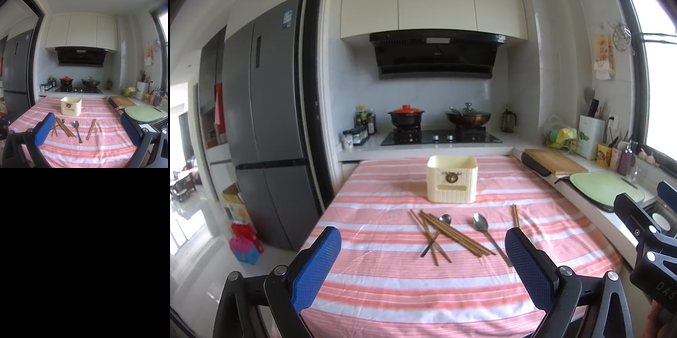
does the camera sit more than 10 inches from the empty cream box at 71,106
yes
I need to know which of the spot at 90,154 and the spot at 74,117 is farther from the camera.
the spot at 74,117
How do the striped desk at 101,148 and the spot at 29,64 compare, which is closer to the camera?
the striped desk at 101,148
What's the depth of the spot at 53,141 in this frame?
12.4 inches
